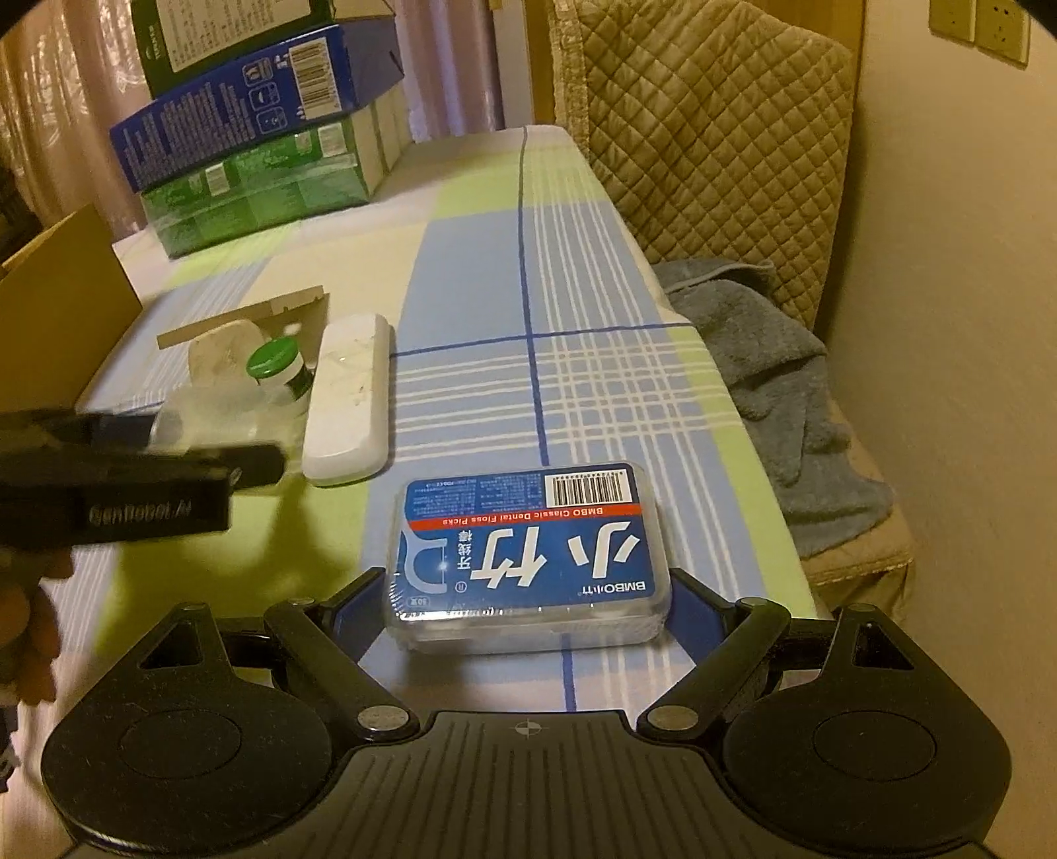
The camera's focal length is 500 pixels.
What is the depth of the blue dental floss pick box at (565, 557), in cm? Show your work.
Real size ≈ 7.2 cm
Endpoints: (389, 570), (663, 550)
Size in the image = sqrt((663 - 389)^2 + (570 - 550)^2) = 275 px
Distance = focal length * real size / size in the image = 500 * 7.2 / 275 = 13.1 cm
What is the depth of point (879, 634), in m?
0.069
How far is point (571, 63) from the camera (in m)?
0.423
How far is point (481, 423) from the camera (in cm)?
21.9
